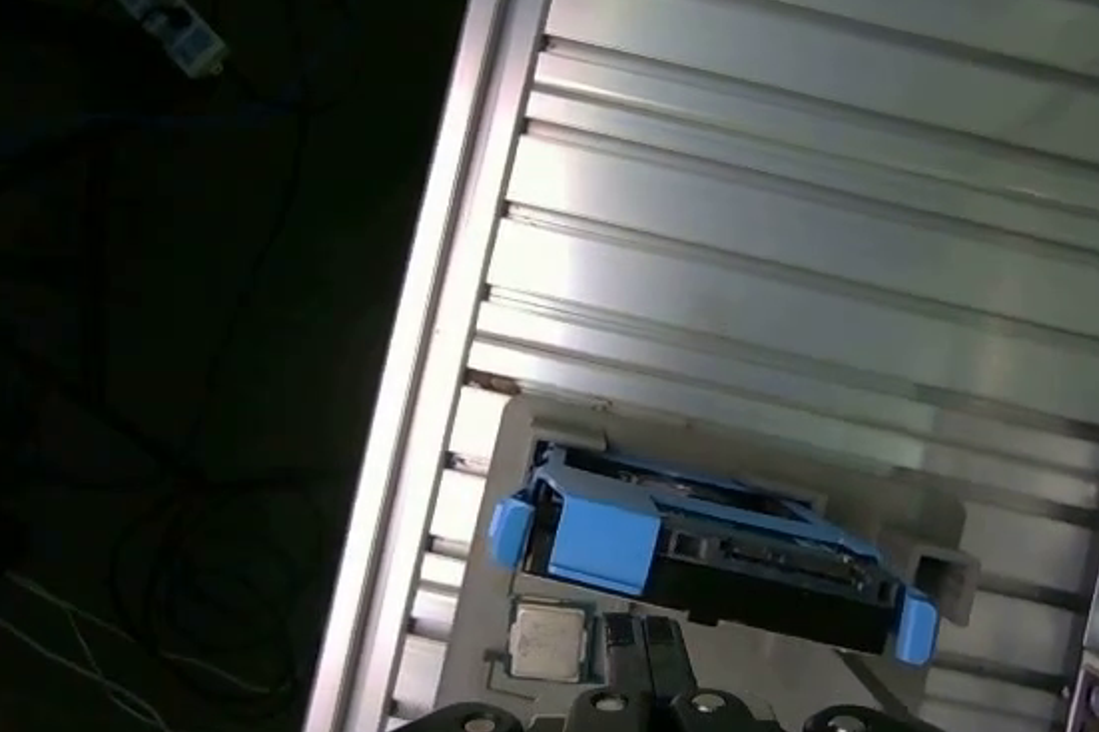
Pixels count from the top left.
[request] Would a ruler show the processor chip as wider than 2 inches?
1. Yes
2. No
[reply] 2
